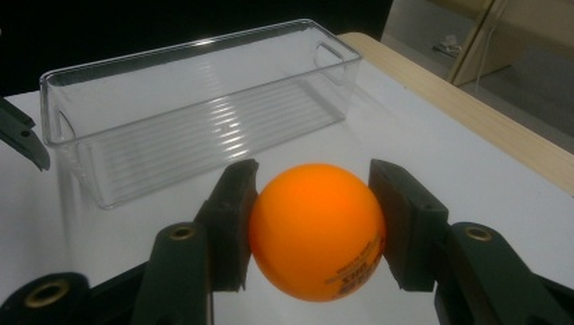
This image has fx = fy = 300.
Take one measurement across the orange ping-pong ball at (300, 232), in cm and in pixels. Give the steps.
True size ≈ 3.8 cm
Endpoints: (249, 232), (386, 232)
Apparent size = 386 - 249 = 137 px
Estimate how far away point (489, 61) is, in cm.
160.3
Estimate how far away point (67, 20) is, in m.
0.853
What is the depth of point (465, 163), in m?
0.289
